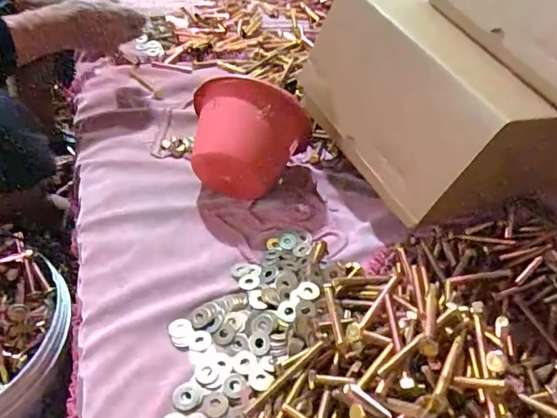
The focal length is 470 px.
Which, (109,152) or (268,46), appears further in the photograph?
(268,46)

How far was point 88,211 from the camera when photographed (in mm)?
635

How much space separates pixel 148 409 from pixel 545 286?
0.49 meters

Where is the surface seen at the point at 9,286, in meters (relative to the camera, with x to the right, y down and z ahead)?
(-0.361, 0.104, 0.620)

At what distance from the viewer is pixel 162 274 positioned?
573mm

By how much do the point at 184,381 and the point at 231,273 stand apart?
145mm

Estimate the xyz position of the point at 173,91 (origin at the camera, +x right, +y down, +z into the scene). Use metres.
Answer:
(-0.198, -0.220, 0.868)

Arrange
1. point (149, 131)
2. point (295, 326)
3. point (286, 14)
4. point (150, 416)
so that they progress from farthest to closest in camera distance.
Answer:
point (286, 14)
point (149, 131)
point (295, 326)
point (150, 416)

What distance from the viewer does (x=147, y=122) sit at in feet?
2.63

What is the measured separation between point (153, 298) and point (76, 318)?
0.455 ft

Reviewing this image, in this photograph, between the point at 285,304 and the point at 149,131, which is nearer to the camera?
the point at 285,304

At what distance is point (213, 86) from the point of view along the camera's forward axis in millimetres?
655

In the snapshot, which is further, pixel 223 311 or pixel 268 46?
pixel 268 46

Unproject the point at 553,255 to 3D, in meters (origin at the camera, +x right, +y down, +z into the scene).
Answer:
(0.362, 0.060, 0.635)

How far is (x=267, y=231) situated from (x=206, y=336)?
0.579 ft

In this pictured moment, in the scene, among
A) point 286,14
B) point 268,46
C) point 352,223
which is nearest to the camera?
point 352,223

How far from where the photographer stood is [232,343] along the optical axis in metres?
0.51

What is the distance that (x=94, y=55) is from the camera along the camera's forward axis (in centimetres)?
91.6

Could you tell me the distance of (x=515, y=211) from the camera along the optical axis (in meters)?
0.72

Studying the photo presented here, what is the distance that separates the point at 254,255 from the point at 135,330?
0.575 feet

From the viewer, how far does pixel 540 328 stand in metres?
0.56

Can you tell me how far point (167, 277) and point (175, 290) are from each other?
0.069 feet

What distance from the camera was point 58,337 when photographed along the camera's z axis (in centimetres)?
62.9
